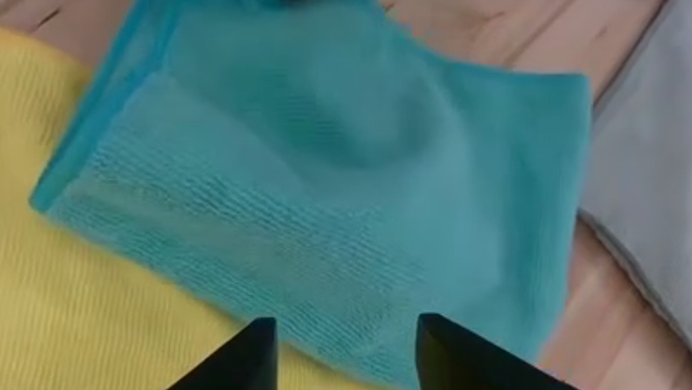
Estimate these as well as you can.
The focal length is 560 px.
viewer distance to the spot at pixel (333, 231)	187 millimeters
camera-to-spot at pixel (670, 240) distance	342 millimeters
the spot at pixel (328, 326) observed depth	202 millimeters
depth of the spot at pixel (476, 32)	304 millimeters
